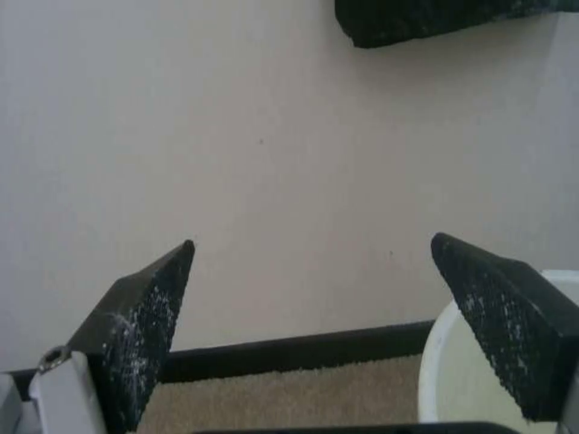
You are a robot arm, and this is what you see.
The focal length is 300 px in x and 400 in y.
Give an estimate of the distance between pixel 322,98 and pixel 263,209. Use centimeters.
15.0 centimeters
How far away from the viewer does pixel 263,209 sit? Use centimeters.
45.7 centimeters
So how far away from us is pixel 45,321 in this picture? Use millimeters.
521 millimeters
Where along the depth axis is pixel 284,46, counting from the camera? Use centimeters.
37.3 centimeters
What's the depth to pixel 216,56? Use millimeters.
375 millimeters
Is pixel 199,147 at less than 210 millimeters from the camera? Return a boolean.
False
